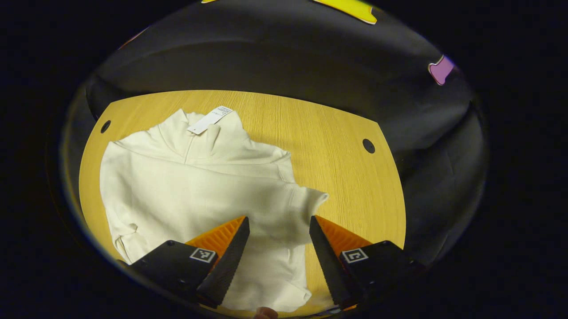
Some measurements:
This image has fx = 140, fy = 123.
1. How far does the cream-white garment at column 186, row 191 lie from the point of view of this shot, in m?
~0.203 m
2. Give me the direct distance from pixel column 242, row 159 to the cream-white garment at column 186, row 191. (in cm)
~12.6 cm
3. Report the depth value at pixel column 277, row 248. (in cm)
~20.2 cm
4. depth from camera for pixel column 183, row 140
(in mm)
~239 mm
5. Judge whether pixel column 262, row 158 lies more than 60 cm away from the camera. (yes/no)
no
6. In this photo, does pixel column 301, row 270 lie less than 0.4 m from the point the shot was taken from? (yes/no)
yes
